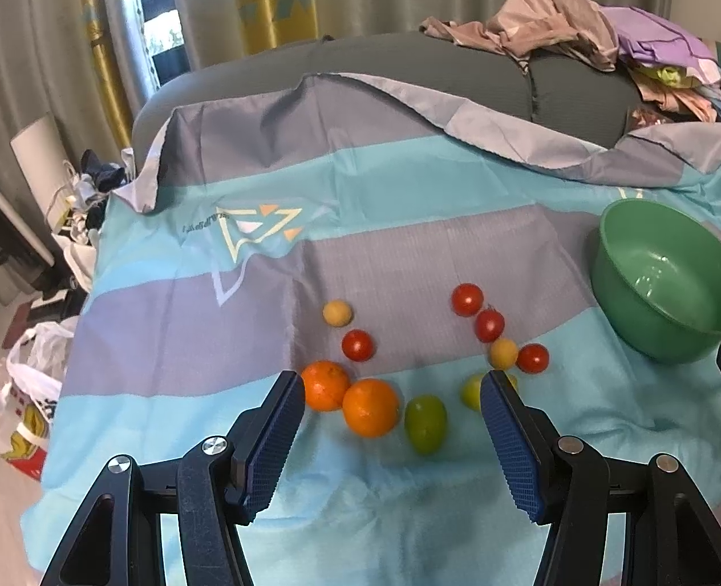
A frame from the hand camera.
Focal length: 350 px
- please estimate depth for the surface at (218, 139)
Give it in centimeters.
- 51.9 cm
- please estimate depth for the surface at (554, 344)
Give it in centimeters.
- 27.9 cm
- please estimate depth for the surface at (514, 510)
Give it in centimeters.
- 19.0 cm
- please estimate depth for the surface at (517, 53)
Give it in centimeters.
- 48.1 cm
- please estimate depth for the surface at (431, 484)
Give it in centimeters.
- 21.4 cm
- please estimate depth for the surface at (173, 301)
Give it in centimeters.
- 38.4 cm
